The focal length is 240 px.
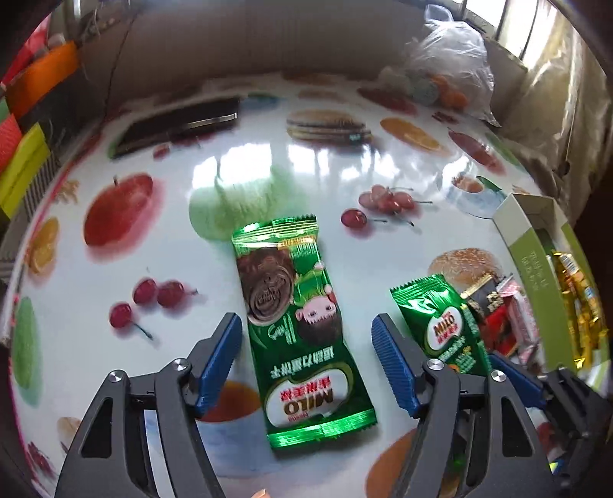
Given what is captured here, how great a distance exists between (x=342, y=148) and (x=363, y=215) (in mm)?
83

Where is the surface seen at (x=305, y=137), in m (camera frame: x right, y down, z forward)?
(0.001, -0.117, 0.210)

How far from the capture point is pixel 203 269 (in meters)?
0.136

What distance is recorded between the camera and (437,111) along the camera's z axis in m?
0.301

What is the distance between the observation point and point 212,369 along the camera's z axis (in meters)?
0.074

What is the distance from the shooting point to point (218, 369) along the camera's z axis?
0.080m

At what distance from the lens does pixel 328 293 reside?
0.120 metres

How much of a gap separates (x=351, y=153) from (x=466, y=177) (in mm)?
139

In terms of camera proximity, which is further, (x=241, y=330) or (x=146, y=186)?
(x=146, y=186)

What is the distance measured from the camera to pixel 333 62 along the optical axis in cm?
33.5

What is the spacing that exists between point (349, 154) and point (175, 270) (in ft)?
0.572

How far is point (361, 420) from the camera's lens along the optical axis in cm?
9.2

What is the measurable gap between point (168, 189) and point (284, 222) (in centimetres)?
11.1

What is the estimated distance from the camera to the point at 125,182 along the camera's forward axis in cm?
17.1

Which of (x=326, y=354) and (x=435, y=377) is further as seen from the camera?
(x=326, y=354)

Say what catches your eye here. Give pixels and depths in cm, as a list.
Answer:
- tablecloth [267, 164]: 18.5 cm

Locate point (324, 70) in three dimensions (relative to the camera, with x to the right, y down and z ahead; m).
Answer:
(0.037, -0.356, 0.345)
